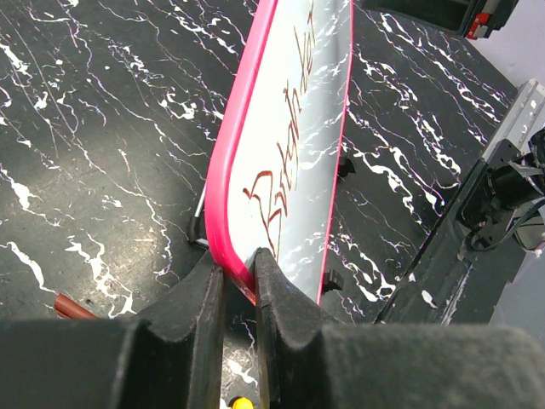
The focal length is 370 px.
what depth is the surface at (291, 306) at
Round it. 9 cm
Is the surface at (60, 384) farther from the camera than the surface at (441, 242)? no
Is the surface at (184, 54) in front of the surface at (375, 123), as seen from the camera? yes
